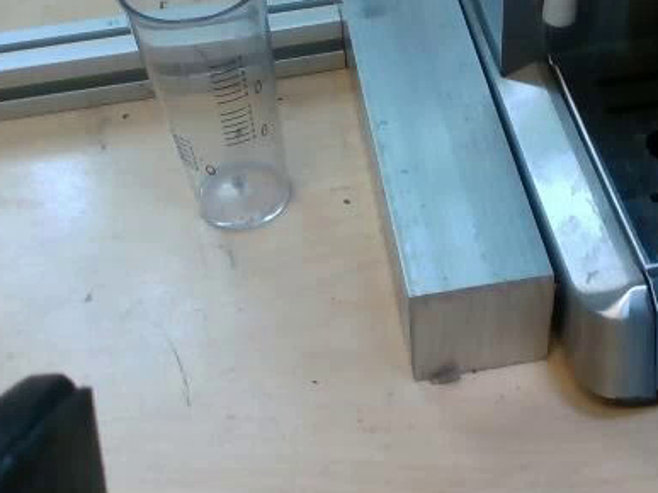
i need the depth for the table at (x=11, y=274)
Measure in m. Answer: 0.433 m from the camera.
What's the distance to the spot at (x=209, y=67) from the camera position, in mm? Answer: 367 mm or so.
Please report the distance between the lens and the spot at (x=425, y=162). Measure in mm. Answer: Somewhere near 383 mm.
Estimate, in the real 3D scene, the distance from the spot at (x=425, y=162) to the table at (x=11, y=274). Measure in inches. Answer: They're about 7.0 in apart.
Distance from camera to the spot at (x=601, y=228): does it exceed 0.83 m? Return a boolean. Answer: false
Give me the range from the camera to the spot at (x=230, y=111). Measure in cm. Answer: The depth is 38.6 cm.
